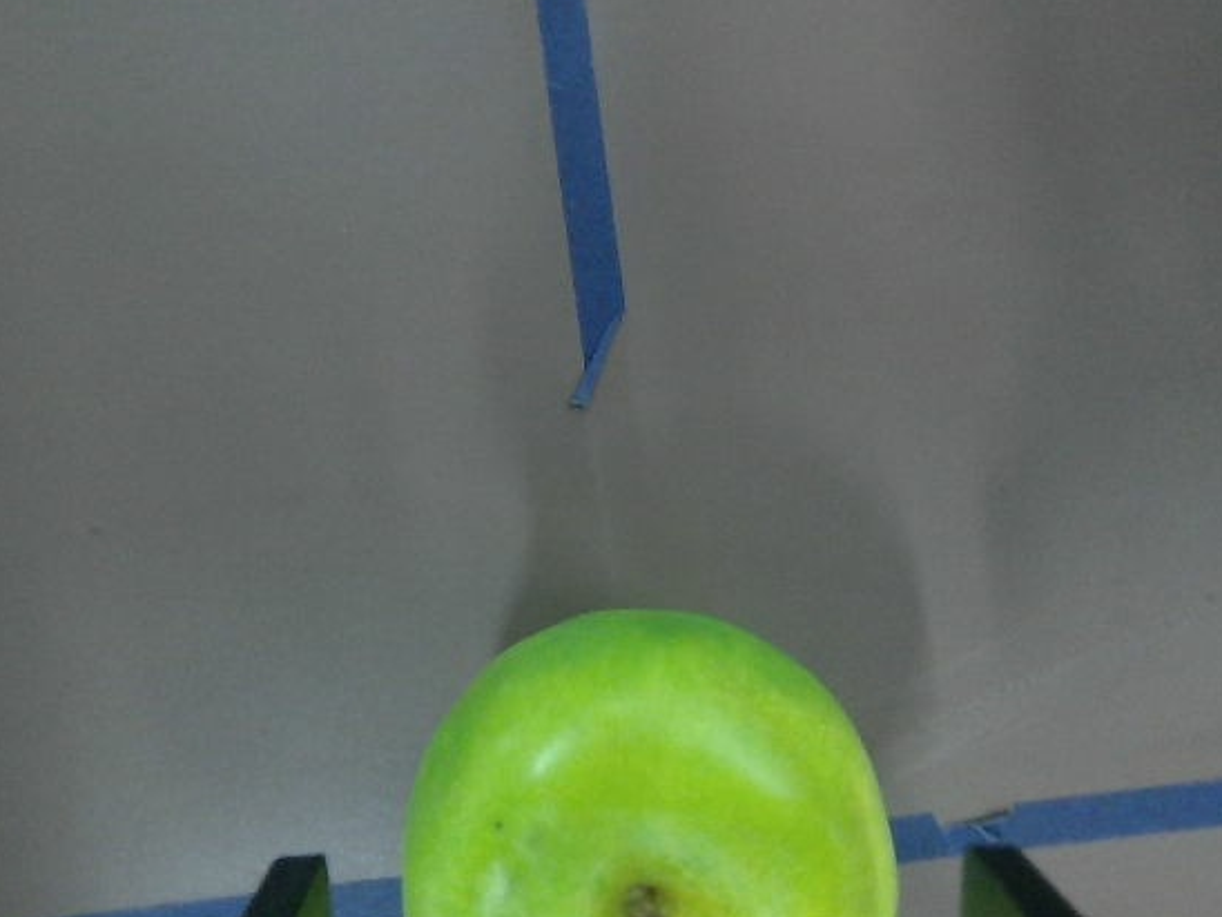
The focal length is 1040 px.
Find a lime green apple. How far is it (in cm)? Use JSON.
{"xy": [650, 846], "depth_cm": 15.5}
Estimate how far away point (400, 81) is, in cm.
21.2
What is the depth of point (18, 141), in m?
0.218
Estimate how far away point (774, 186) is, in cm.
20.7
